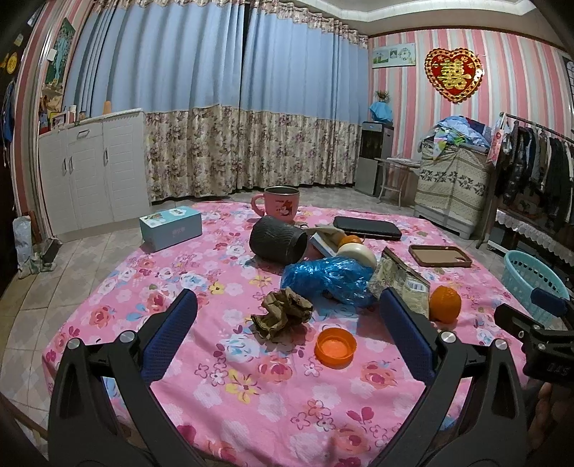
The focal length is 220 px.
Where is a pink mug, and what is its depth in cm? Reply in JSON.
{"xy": [282, 200], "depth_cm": 45.9}
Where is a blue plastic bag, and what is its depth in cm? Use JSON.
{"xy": [339, 276], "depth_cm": 24.4}
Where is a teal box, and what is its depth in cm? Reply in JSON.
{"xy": [164, 229], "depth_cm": 34.3}
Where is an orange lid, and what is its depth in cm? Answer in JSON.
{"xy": [335, 346], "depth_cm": 19.5}
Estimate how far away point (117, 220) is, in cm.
139.5
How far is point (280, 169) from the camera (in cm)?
266.8
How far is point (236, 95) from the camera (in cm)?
202.1
